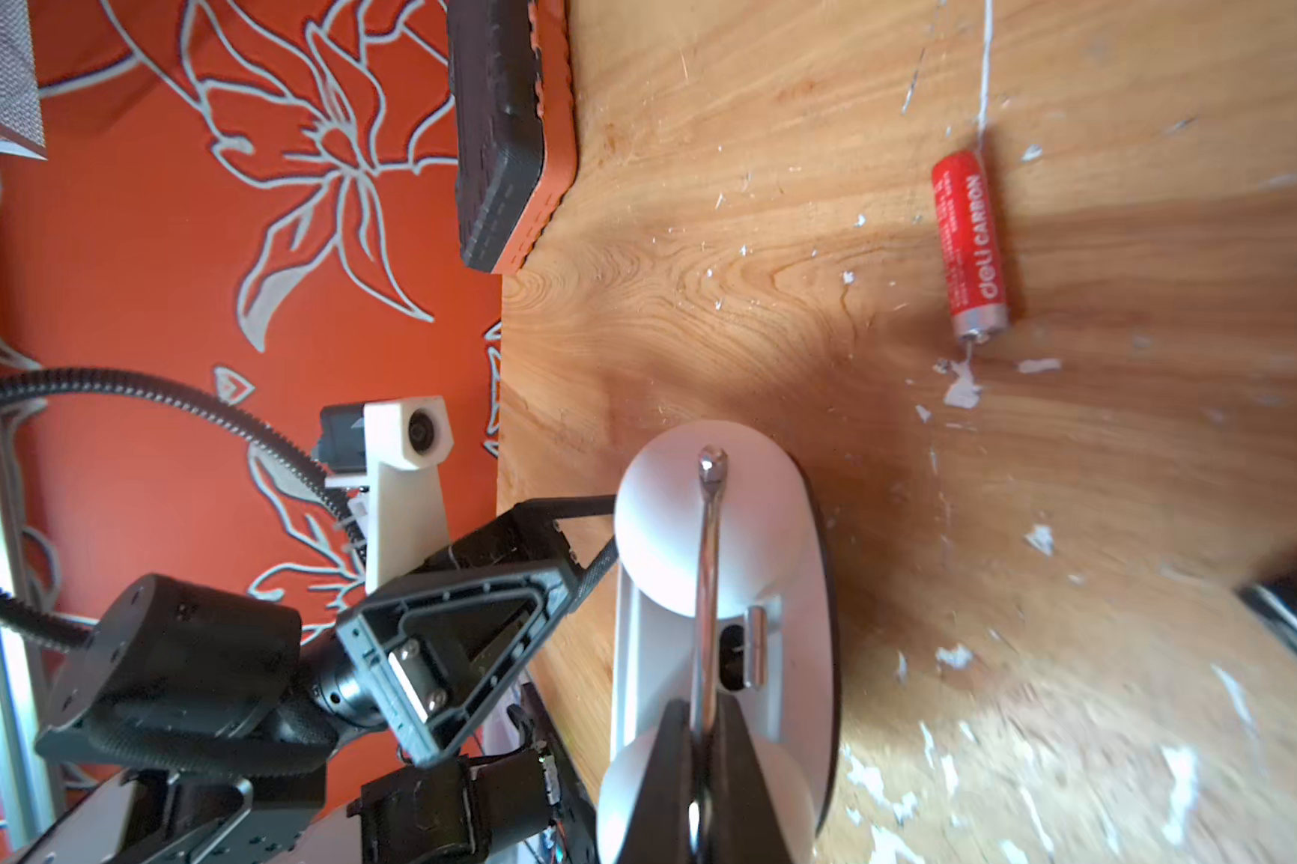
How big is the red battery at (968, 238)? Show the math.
Physical size: about 4.8 cm
Edges: (957, 153), (983, 340)
Size in the image = sqrt((983 - 957)^2 + (340 - 153)^2) = 189 px
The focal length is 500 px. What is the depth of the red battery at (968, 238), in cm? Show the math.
Distance from the camera = focal length * physical size / size in the image = 500 * 4.8 / 189 = 12.7 cm
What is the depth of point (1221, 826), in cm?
10.7
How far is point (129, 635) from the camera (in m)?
0.20
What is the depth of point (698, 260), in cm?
26.3
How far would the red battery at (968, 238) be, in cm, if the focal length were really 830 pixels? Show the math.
Distance from the camera = focal length * physical size / size in the image = 830 * 4.8 / 189 = 21.1 cm
